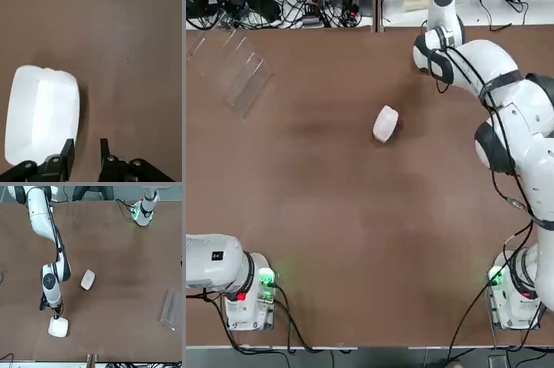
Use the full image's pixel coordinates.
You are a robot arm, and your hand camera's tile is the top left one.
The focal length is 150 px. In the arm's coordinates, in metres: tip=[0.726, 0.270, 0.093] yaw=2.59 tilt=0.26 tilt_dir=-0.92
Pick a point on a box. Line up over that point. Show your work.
Box: pixel (42, 115)
Where the gripper would land: (103, 125)
Offset right in the image ≈ -0.101 m
Offset up in the image ≈ 0.014 m
Image right, in the arm's axes = (cos(yaw), sin(yaw)) = (cos(2.59), sin(2.59)) = (-0.852, 0.524)
Image up, in the arm's axes = (-sin(yaw), cos(yaw)) = (-0.524, -0.852)
Move = offset right * image right + offset up * image up = -0.101 * (-0.852, 0.524) + 0.014 * (-0.524, -0.852) = (0.079, -0.065) m
Goal = tip + move = (0.726, 0.270) + (0.079, -0.065) = (0.805, 0.205) m
Distance to move = sqrt(0.079^2 + (-0.065)^2) = 0.102 m
Lined up before moving (within 0.02 m)? 0.102 >= 0.02, so no
